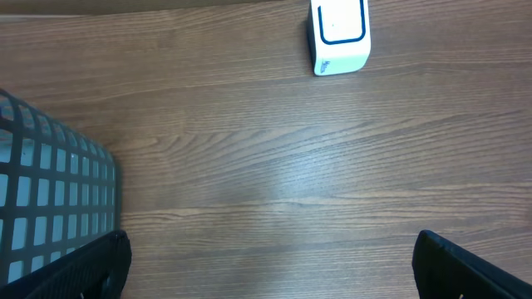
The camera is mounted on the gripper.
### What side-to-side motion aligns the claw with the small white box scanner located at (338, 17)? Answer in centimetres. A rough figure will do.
11 centimetres to the right

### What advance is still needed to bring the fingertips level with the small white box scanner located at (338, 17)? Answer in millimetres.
About 405 millimetres

